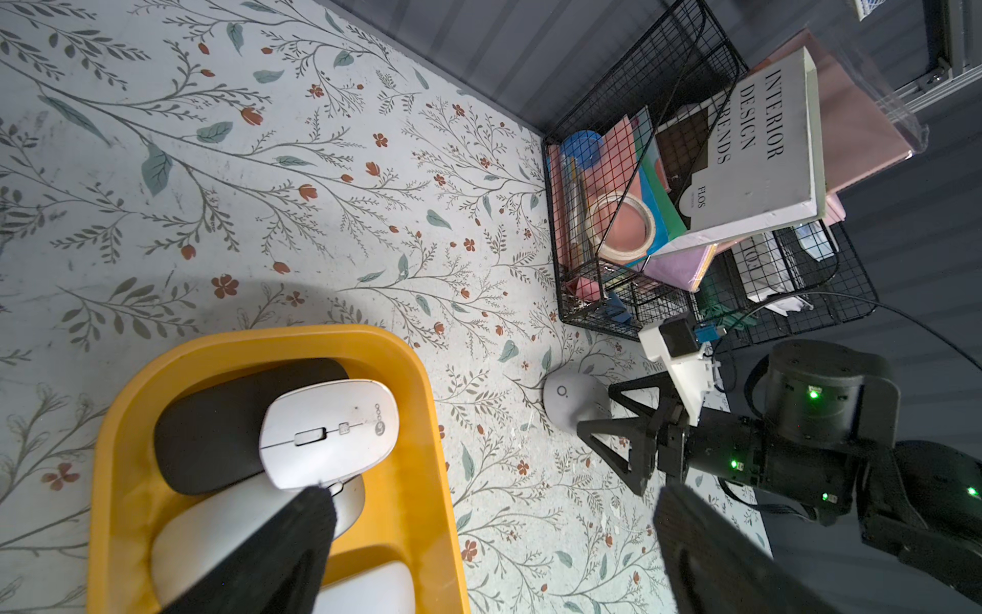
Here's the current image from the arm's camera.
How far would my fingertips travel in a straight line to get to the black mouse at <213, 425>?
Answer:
0.202 m
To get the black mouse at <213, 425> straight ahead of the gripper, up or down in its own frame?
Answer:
down
